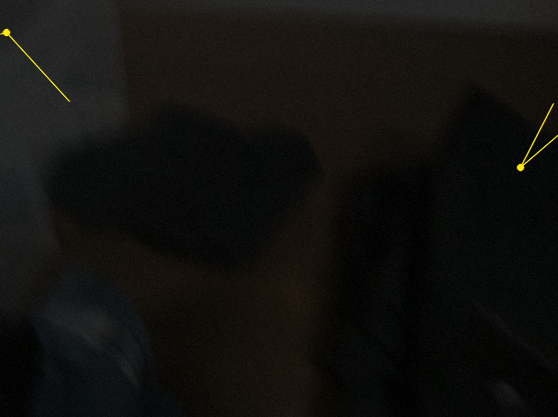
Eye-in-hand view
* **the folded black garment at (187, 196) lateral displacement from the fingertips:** 1.2 inches left
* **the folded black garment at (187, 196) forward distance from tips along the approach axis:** 6.5 inches
